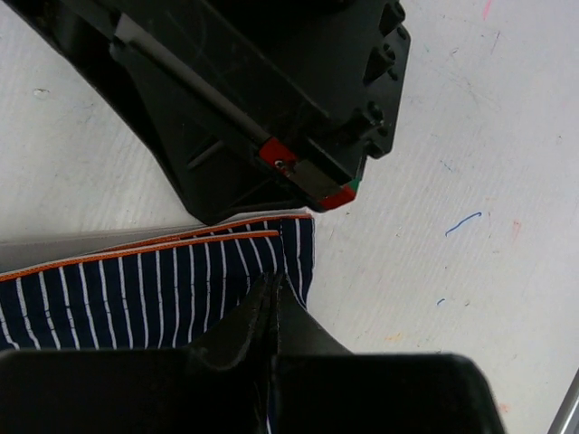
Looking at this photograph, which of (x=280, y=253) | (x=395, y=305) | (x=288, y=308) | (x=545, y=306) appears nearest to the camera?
(x=288, y=308)

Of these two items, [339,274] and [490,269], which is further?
[490,269]

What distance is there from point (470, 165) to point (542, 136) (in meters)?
0.05

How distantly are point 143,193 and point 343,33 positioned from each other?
11.0 cm

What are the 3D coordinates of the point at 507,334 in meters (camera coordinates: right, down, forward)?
(0.129, 0.070, 0.211)

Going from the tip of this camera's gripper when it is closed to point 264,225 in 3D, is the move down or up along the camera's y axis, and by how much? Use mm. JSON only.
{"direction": "up", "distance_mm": 22}

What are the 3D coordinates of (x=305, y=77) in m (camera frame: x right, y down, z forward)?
(0.001, -0.021, 0.051)

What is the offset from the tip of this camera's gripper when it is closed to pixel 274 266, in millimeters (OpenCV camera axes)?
(-1, -4, 10)

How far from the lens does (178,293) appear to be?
14.7cm

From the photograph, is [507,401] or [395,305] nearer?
[395,305]

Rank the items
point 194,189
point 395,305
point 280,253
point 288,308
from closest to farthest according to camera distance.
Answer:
point 288,308
point 194,189
point 280,253
point 395,305

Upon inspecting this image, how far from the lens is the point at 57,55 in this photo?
0.13m

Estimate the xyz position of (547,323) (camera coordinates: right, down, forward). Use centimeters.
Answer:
(15.8, 6.5, 21.8)

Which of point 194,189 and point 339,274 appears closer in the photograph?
point 194,189

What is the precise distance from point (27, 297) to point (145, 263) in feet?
0.14

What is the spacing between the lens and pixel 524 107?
7.25 inches

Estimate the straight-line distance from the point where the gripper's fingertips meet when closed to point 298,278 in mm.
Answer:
19

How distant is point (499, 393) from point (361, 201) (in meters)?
0.16

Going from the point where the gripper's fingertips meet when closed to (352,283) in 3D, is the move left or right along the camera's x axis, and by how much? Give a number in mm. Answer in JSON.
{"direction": "right", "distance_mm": 37}

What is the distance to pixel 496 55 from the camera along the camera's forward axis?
0.571 ft

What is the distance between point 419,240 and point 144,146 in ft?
0.45

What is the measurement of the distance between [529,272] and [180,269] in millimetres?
196

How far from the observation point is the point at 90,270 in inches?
5.41

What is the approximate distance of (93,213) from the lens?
140 millimetres

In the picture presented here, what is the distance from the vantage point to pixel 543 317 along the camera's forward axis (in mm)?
216

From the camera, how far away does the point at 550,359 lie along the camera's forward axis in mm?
225

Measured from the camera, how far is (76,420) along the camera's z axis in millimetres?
29
